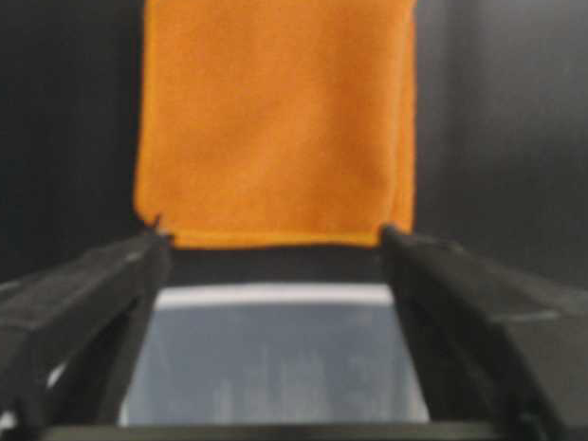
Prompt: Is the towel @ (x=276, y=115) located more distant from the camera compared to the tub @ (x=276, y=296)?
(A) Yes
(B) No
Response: A

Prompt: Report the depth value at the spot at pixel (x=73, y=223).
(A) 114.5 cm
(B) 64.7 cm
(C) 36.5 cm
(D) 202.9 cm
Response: C

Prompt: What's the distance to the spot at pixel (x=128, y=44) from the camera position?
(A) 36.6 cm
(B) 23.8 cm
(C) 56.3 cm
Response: A

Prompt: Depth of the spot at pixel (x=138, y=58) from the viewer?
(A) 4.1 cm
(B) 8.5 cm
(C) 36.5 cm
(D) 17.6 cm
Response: C

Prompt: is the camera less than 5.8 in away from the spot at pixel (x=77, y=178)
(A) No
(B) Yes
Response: A

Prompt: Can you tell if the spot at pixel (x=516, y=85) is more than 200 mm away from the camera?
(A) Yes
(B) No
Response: A

